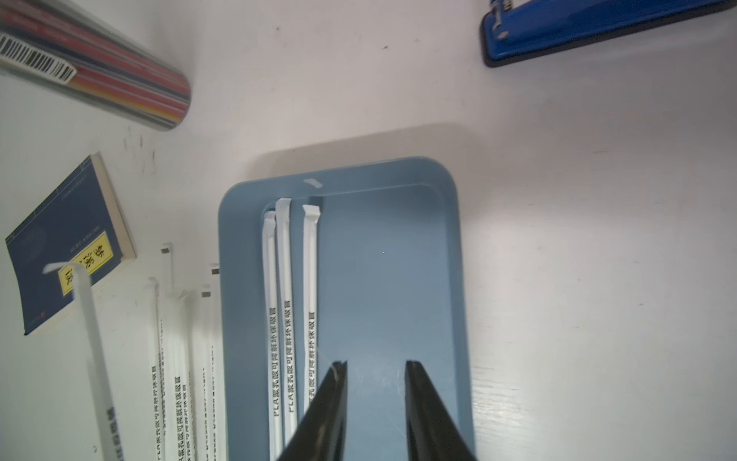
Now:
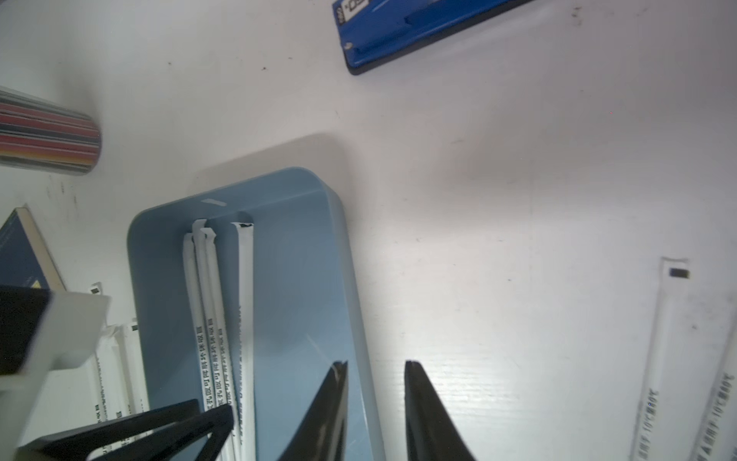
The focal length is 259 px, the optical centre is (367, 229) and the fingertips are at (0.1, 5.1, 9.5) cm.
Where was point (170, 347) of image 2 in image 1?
[246, 324]
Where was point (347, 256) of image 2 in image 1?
[456, 255]
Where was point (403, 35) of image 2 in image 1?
[558, 33]
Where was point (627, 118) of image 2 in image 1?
out of view
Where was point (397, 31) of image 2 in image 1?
[555, 27]
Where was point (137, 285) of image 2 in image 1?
[227, 255]
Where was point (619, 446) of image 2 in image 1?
out of view
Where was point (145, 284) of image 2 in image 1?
[232, 256]
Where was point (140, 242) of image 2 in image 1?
[232, 212]
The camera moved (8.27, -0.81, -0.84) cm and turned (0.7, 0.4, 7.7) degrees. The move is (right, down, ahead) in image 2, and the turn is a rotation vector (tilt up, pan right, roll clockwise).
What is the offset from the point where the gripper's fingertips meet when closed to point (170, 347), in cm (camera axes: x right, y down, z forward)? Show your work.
Same point in image 1: (246, 324)
Lens distortion: small
With the camera's turn undone = (246, 324) rotated by (-0.7, -0.4, -7.7) degrees = (257, 344)
Disparity in x = 257 - 170 = 87 px
Pixels from centre = 257 - 367 = -110 px
Depth = (focal length * move right - pixels from centre * move ahead) / disparity = (259 * 8.27 - (-110) * (-0.84)) / 87 = (2141.93 - 92.4) / 87 = 2049.53 / 87 = 23.6 cm
Right of the camera ~ -18.1 cm
Down from the camera ~ 10.1 cm
Offset = (right, down, depth) - fingertips = (-18.1, 10.1, 23.6) - (0.1, 5.1, 9.5) = (-18.2, 5.0, 14.1) cm
Is that point where the fingertips would close? no
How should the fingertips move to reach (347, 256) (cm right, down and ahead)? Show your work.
Same point in image 1: (456, 255)
Lens distortion: small
With the camera's turn undone = (456, 255) rotated by (-0.7, -0.4, -7.7) degrees = (457, 246)
Disparity in x = 457 - 347 = 110 px
Pixels from centre = 457 - 367 = 90 px
Depth = (focal length * move right - pixels from centre * move ahead) / disparity = (259 * 8.27 - 90 * (-0.84)) / 110 = (2141.93 - (-75.6)) / 110 = 2217.53 / 110 = 20.2 cm
Right of the camera ~ -1.6 cm
Down from the camera ~ 1.9 cm
Offset = (right, down, depth) - fingertips = (-1.6, 1.9, 20.2) - (0.1, 5.1, 9.5) = (-1.7, -3.2, 10.7) cm
Is that point where the fingertips would close? no
